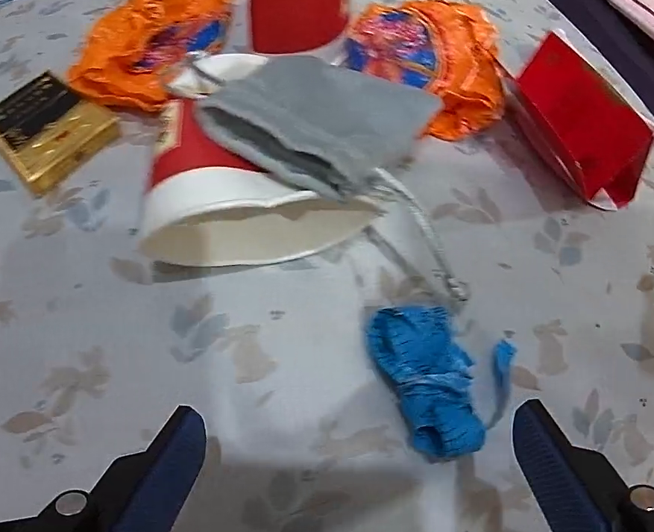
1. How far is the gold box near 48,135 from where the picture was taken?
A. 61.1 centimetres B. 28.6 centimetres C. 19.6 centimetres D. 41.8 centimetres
C. 19.6 centimetres
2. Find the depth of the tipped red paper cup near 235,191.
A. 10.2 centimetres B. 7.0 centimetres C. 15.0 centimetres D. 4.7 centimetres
C. 15.0 centimetres
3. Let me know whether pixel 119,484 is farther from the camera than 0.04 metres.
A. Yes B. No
A. Yes
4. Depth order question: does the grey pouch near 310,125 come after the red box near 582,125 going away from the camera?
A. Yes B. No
B. No
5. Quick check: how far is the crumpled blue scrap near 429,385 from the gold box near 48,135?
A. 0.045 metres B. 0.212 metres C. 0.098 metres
B. 0.212 metres
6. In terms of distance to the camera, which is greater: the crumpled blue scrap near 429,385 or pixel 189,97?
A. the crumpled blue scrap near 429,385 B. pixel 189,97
B. pixel 189,97
